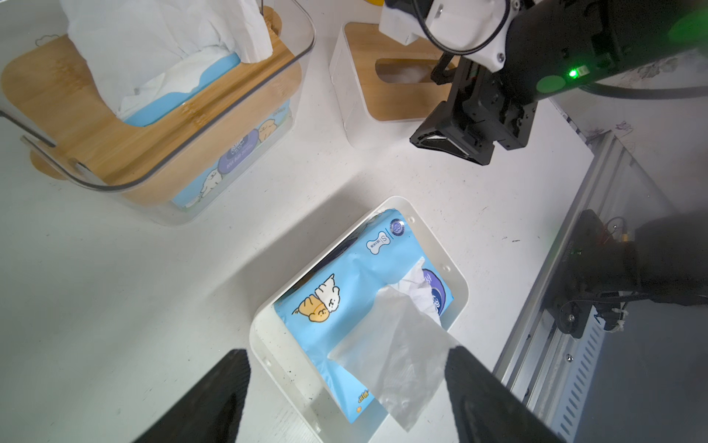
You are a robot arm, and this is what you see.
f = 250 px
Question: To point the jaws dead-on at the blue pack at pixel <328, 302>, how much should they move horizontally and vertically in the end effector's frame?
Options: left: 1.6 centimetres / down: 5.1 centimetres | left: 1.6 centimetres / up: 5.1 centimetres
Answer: left: 1.6 centimetres / down: 5.1 centimetres

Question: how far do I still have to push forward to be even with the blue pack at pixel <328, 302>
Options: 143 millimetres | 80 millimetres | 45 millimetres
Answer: 80 millimetres

